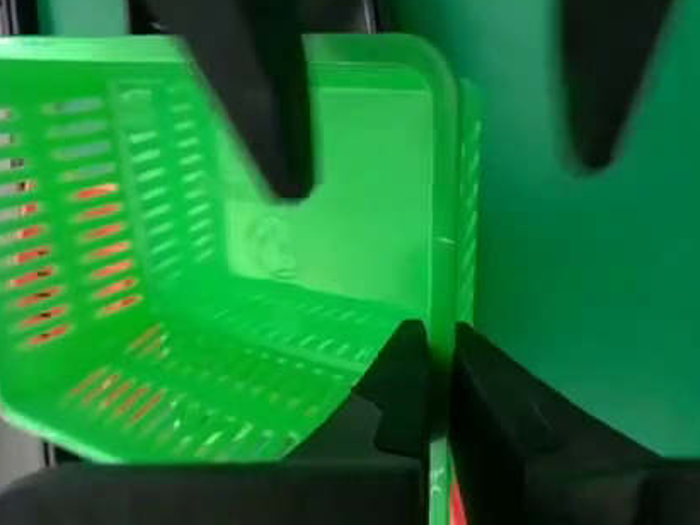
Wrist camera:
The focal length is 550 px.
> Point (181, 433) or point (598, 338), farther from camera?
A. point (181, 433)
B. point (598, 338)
B
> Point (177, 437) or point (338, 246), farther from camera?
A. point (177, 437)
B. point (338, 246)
B
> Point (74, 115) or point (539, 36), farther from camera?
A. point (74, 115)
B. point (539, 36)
B
